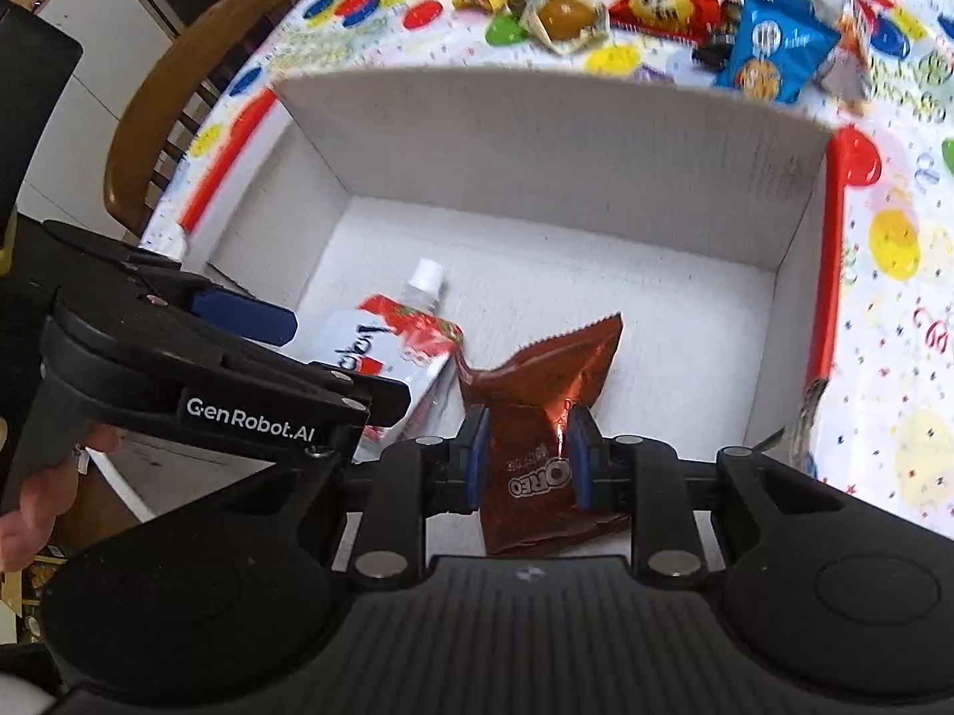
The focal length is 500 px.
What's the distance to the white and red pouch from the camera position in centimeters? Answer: 24.0
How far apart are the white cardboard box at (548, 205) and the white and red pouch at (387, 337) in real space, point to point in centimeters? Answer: 10.8
